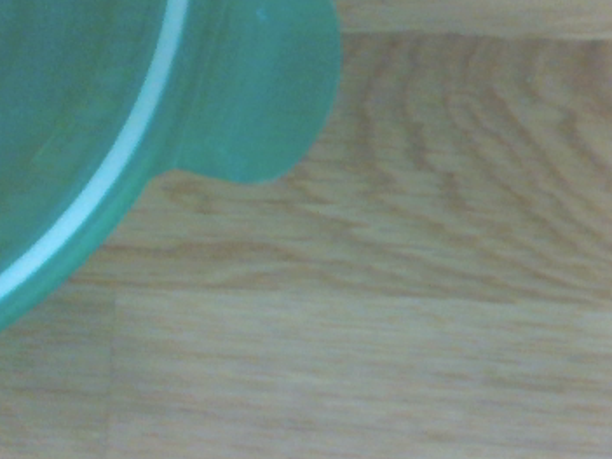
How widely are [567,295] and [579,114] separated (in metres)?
0.033

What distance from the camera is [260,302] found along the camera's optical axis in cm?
19.5

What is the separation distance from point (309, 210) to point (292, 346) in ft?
0.082

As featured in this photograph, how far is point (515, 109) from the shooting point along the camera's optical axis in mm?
191

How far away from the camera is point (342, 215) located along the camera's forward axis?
194 mm

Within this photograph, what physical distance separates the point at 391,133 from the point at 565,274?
4.1cm

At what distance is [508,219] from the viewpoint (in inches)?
7.50

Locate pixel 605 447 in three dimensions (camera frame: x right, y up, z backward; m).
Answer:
(0.054, -0.039, -0.186)

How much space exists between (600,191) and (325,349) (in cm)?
5.8

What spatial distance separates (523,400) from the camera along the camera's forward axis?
0.619ft

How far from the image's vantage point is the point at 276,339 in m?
0.194

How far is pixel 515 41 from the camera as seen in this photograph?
19.1 cm

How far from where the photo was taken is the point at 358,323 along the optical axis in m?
0.193

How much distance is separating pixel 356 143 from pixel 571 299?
4.8cm

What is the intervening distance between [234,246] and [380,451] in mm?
46

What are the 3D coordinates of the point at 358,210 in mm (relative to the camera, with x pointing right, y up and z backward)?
(10, 4, -194)

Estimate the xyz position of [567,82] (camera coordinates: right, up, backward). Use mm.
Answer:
(48, 27, -190)

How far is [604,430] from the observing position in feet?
0.612
